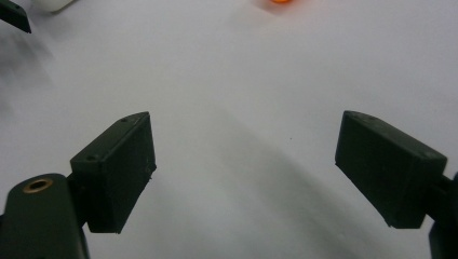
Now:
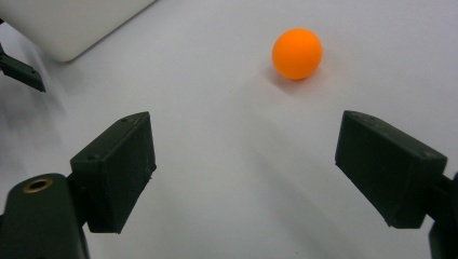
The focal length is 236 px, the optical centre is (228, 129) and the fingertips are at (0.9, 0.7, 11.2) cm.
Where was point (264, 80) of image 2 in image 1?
[253, 7]
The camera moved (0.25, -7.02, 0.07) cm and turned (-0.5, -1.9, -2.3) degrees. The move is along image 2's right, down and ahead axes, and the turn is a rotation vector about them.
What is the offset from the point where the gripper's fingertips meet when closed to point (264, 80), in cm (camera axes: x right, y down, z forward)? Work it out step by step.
In image 1: (253, 7)
Lens distortion: small
Corrected for the turn = (253, 7) rotated by (0.5, 1.9, 2.3) degrees = (266, 5)
Disparity in y = 5 − 80 = -75 px
Pixels from centre = 5 − 129 = -124 px
Depth = (focal length × move down − pixels from centre × move ahead) ÷ disparity = (236 × (-7.02) − (-124) × 0.07) ÷ (-75) = (-1656.72 − (-8.68)) ÷ (-75) = -1648.04 ÷ (-75) = 22.0 cm
Right of the camera = (x − centre x) × depth ÷ focal length = (264 − 228) × 22.0 ÷ 236 = 3.4 cm
Down from the camera = (y − centre y) × depth ÷ focal length = (80 − 129) × 22.0 ÷ 236 = -4.6 cm
From the fingertips = (right, down, depth) − fingertips = (3.4, -4.6, 22.0) − (0.9, 0.7, 11.2) = (2.5, -5.3, 10.8) cm
Is that point where the fingertips would close? no
